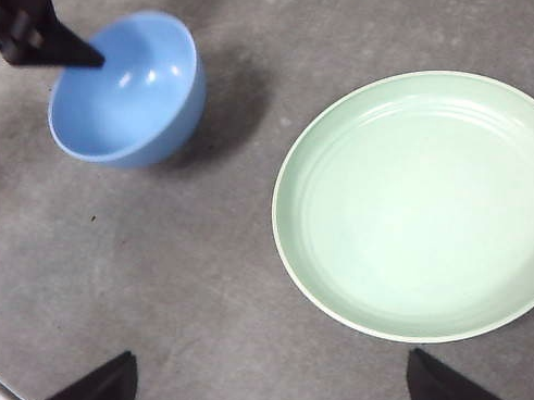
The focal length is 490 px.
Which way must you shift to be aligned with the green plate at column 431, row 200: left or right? right
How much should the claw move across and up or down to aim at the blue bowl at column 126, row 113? left: 13.1 centimetres, up: 2.5 centimetres
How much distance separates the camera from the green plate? 34.6 centimetres
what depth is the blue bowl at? 44.2 centimetres
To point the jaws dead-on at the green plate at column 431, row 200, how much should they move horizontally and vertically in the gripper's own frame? right: 11.2 centimetres, down: 2.1 centimetres
